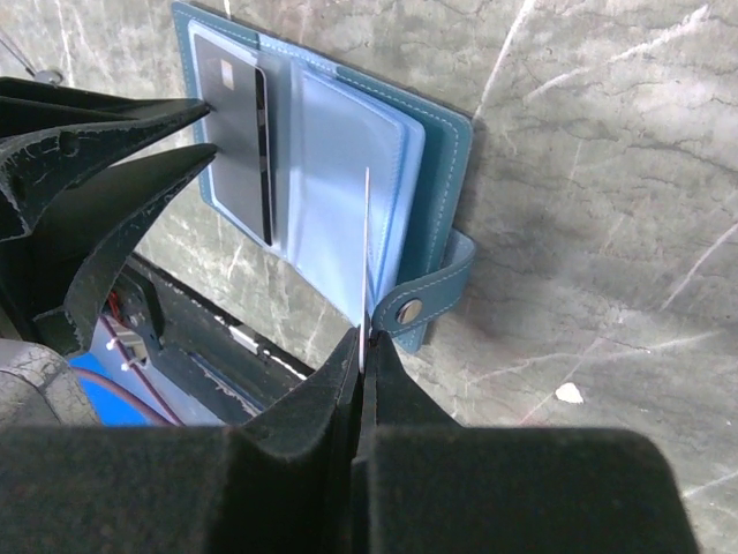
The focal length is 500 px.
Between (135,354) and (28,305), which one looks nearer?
(28,305)

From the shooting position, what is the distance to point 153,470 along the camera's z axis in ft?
0.104

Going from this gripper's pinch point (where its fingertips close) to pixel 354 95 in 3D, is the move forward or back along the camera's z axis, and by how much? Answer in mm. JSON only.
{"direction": "forward", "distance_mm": 21}

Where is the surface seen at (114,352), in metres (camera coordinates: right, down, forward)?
(-0.279, 0.083, 0.558)

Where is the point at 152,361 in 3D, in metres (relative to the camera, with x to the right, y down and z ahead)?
(-0.206, 0.081, 0.483)

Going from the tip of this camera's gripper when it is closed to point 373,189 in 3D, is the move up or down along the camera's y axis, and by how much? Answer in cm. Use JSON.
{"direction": "up", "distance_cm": 4.8}

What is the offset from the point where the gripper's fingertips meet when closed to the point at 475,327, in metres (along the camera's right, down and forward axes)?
(0.041, 0.001, 0.042)

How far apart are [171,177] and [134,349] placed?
0.346 metres

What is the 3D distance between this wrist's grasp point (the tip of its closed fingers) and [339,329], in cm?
10.8

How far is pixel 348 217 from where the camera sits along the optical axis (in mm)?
193

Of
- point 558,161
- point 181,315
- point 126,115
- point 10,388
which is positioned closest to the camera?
point 10,388

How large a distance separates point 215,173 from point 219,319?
13.1 centimetres

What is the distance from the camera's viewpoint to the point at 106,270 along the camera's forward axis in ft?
0.629

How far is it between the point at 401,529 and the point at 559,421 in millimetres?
174

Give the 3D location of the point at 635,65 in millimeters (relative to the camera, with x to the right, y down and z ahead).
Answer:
(65, -52, 119)

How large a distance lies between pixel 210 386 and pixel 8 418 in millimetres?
308

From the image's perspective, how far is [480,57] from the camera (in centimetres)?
14.5

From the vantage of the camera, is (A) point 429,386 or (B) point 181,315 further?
(B) point 181,315

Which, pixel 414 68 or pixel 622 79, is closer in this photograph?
pixel 622 79

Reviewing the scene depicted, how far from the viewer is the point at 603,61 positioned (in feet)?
0.405

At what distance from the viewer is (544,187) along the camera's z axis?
0.149m

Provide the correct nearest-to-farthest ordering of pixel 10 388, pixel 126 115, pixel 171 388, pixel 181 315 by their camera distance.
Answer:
pixel 10 388
pixel 126 115
pixel 181 315
pixel 171 388

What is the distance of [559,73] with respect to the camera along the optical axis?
132mm

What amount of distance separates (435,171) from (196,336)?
0.289 meters

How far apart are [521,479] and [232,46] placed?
0.208 metres

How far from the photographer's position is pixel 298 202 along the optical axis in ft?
0.708

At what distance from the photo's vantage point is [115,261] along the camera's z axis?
19.7 cm
